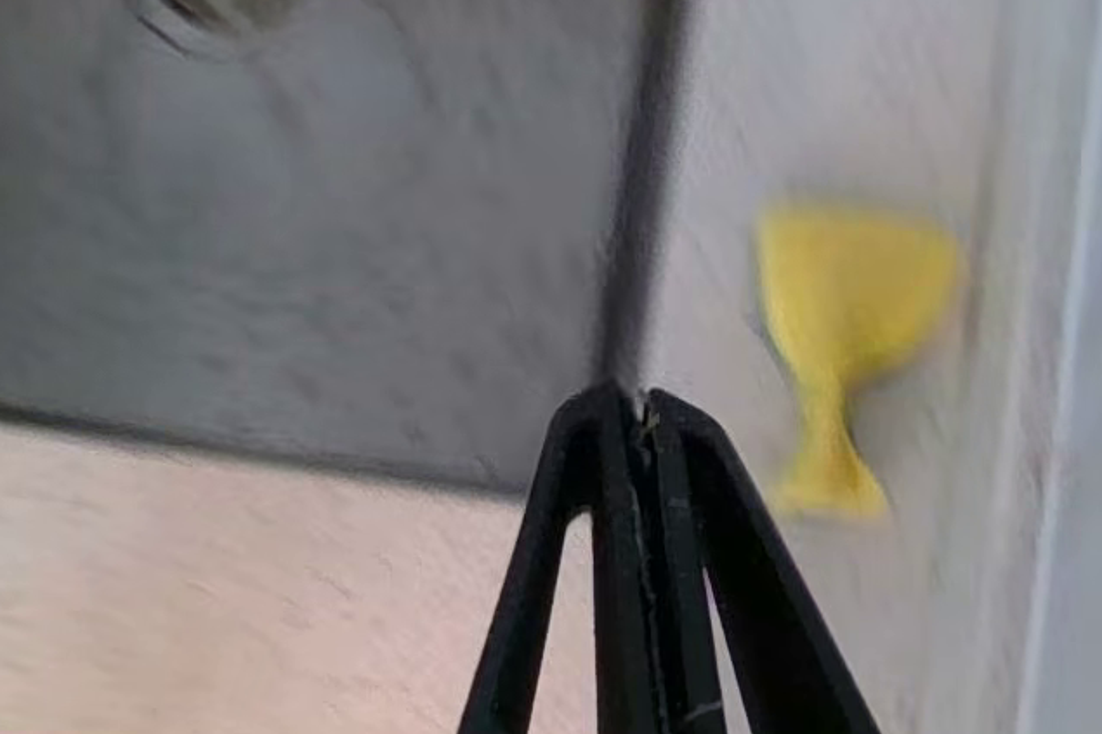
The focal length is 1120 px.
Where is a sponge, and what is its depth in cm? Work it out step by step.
Position in the image: (847, 311)
Edges: (858, 203), (858, 519)
Size in the image = 519 - 203 = 316 px
Real size ≈ 10.4 cm
Distance = focal length * real size / size in the image = 1120 * 10.4 / 316 = 36.9 cm
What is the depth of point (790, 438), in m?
0.363
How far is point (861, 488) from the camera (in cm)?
35.5
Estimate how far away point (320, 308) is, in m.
0.608
